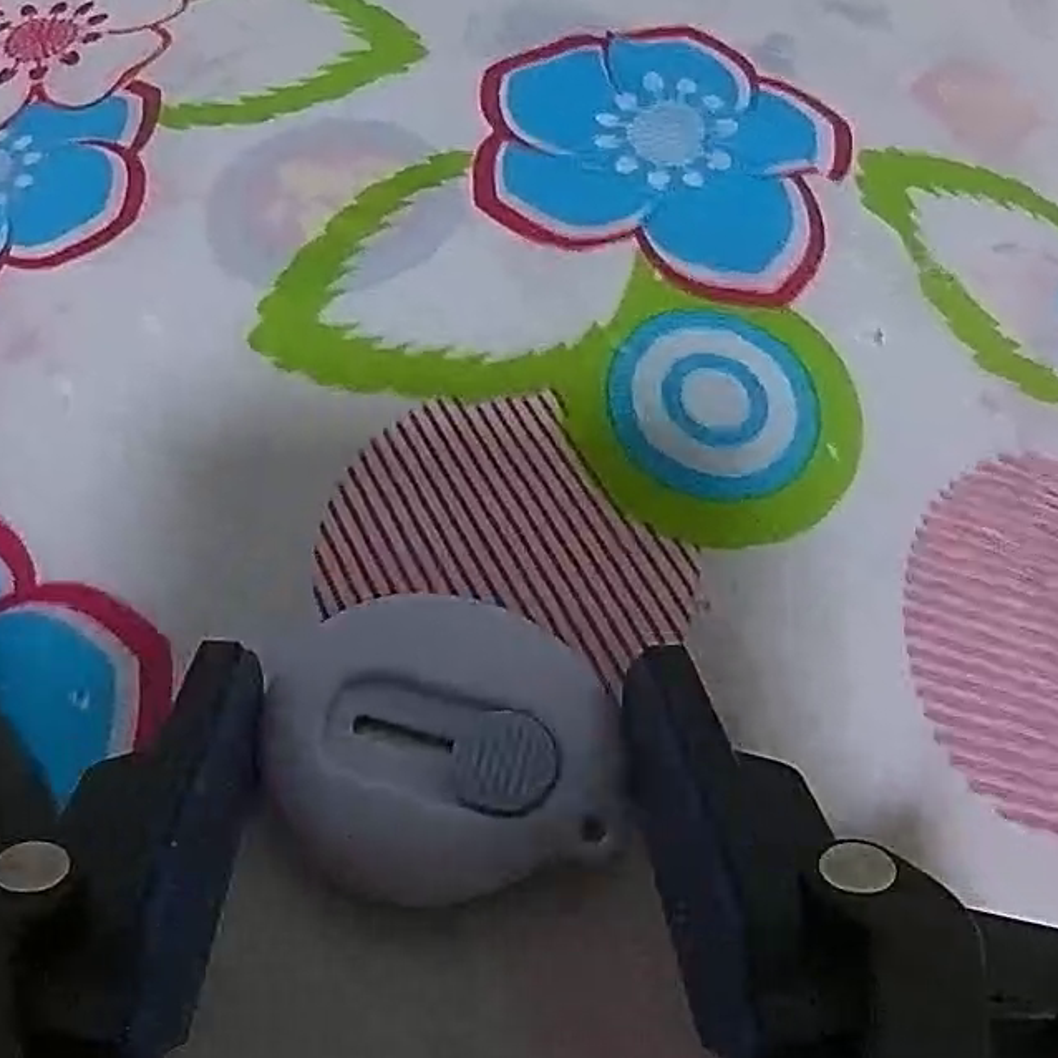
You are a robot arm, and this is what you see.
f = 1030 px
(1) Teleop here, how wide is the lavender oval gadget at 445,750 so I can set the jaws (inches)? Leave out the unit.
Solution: 1.6
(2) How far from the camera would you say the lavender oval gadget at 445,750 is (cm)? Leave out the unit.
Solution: 11.2
